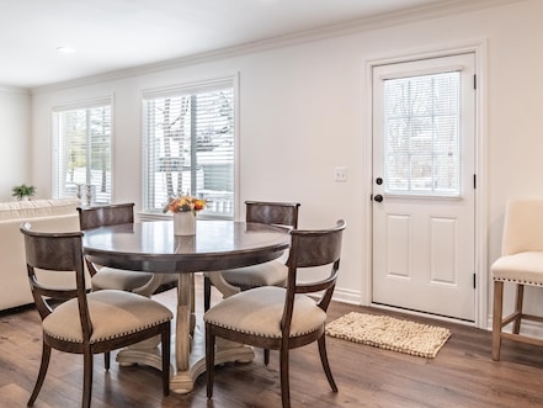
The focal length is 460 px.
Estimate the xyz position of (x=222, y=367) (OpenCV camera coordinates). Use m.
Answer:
(-0.28, 0.94, 2.65)

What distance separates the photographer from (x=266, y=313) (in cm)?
213

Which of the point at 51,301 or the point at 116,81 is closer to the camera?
the point at 51,301

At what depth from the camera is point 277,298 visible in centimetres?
229

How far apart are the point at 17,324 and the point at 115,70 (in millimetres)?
3353

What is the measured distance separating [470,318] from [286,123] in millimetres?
2211

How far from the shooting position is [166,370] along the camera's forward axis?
90.5 inches

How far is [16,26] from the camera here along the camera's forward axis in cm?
383

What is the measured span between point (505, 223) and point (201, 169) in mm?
3000

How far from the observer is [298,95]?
164 inches

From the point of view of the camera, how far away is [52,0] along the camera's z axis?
3249mm

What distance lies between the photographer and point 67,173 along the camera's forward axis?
253 inches

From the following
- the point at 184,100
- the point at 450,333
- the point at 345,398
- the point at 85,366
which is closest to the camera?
the point at 85,366

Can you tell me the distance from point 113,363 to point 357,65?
288cm

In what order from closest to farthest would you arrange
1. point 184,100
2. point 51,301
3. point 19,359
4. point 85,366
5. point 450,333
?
1. point 85,366
2. point 19,359
3. point 450,333
4. point 51,301
5. point 184,100

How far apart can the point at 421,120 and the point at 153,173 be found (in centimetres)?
313

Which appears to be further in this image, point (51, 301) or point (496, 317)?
point (51, 301)

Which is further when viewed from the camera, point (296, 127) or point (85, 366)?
point (296, 127)

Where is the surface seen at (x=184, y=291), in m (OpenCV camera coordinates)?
(-0.47, 0.47, 2.45)

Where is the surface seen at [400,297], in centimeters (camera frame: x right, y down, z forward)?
(103, 75, 376)

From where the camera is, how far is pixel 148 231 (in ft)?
8.98

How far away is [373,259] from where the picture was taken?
3861 millimetres

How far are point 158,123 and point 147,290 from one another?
3.03m
